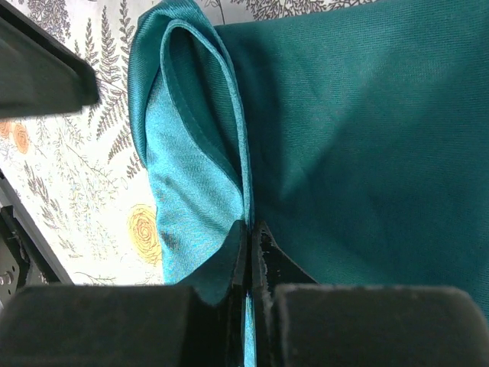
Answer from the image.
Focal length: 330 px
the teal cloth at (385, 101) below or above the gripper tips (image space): above
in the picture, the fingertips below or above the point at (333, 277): above
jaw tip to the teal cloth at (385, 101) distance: 7.6 centimetres
